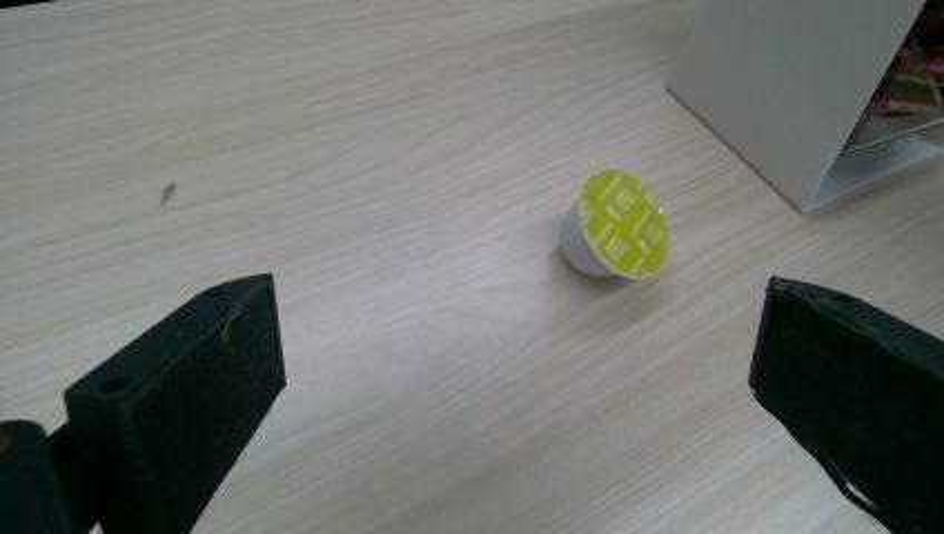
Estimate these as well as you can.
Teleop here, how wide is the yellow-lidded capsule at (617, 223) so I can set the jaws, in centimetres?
4.9 centimetres

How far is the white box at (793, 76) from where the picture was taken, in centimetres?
25.8 centimetres

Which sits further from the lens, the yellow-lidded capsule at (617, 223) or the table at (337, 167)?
The table

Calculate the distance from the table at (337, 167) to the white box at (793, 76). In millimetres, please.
254 millimetres

